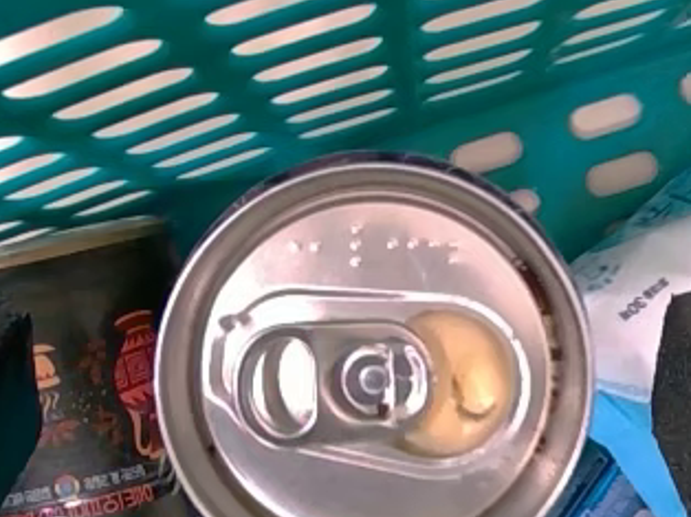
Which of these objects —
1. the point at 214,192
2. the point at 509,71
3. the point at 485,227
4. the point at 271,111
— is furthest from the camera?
the point at 214,192

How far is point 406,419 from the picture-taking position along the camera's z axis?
0.108m

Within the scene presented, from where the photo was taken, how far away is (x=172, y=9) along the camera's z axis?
4.70 inches

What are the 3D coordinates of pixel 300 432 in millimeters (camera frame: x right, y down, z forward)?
(-5, 22, 108)

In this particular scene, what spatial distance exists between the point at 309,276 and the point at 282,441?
21 mm

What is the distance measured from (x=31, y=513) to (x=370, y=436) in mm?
122

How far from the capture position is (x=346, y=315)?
108mm

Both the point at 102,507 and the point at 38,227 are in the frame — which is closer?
the point at 102,507

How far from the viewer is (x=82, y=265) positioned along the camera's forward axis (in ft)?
0.663

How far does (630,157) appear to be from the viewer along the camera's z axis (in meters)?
0.253

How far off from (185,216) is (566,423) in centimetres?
15.7

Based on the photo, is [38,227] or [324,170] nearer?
[324,170]

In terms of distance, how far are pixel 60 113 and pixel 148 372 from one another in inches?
2.93

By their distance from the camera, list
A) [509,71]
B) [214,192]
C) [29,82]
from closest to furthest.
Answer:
[29,82]
[509,71]
[214,192]

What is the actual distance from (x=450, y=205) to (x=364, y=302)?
0.016 m

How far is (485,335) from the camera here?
4.25 inches

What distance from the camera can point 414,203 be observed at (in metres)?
0.107

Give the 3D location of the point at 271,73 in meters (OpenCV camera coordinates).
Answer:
(-0.014, -0.035, 0.162)

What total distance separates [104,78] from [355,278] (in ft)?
0.193

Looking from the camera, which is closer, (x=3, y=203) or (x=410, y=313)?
(x=410, y=313)

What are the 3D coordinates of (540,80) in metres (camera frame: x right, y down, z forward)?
(0.054, -0.049, 0.233)

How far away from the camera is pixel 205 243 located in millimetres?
109

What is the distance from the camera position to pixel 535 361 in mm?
108
